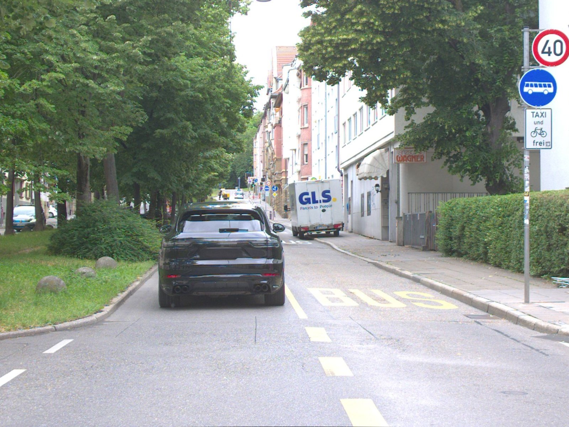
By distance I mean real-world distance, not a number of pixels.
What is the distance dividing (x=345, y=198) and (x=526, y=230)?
31230 mm

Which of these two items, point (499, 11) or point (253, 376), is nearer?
point (253, 376)

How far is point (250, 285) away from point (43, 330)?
367 cm

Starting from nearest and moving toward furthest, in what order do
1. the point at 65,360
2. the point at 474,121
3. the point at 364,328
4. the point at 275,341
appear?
1. the point at 65,360
2. the point at 275,341
3. the point at 364,328
4. the point at 474,121

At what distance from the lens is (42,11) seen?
568 inches

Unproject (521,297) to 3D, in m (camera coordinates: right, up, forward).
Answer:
(4.00, -1.41, 20.59)

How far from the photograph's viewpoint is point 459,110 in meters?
40.1

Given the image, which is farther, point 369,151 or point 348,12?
point 369,151

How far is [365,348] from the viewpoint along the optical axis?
1398 cm

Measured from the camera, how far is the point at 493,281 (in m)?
25.1

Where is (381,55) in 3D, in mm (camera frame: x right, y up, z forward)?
(3028, 4925, 38216)

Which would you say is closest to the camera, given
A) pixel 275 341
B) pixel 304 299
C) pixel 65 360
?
pixel 65 360

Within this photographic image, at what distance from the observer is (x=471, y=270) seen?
29634mm

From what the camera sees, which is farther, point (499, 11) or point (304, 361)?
point (499, 11)

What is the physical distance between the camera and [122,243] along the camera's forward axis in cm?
2980

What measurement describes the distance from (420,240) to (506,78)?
8659 mm

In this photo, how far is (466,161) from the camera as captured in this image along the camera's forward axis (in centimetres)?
3988

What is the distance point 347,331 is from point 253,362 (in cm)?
339

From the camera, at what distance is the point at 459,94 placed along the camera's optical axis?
133 feet

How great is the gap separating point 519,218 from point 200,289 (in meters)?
11.9

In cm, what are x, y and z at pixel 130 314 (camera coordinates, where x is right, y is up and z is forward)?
(-239, -155, 1893)

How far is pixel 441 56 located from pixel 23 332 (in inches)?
1211

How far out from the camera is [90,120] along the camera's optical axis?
29.3 metres
